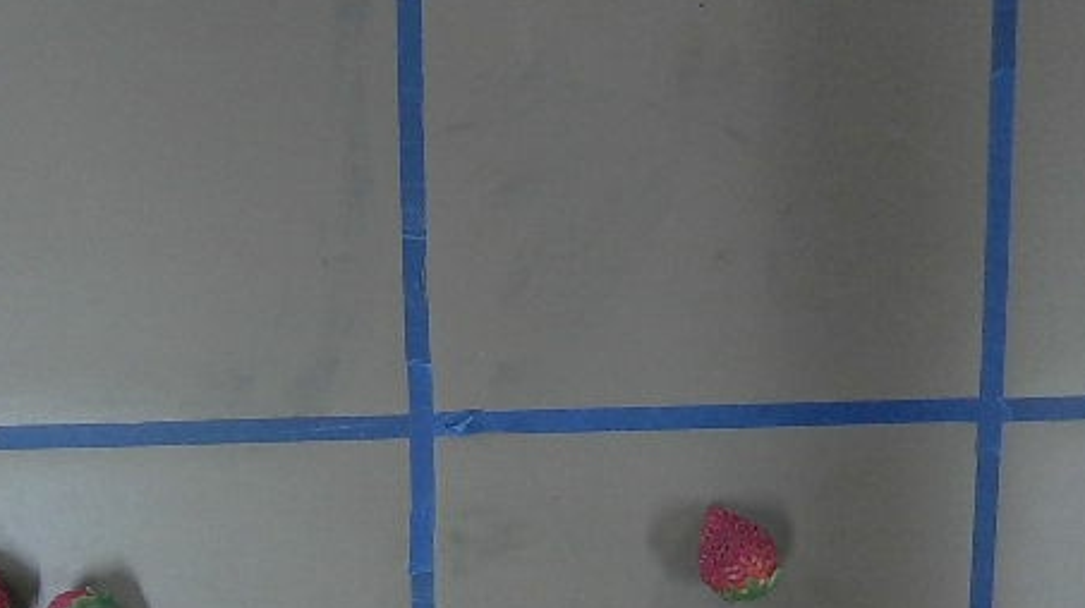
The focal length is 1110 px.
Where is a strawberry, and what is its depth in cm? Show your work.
Location: (741, 561)
Edge pixels: (740, 515), (740, 599)
Apparent size = 599 − 515 = 84 px
Actual size ≈ 3.4 cm
Distance from the camera = focal length × actual size / apparent size = 1110 × 3.4 / 84 = 44.9 cm
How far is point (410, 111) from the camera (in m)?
0.44
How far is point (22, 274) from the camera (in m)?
0.45
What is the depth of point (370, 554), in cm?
46.5
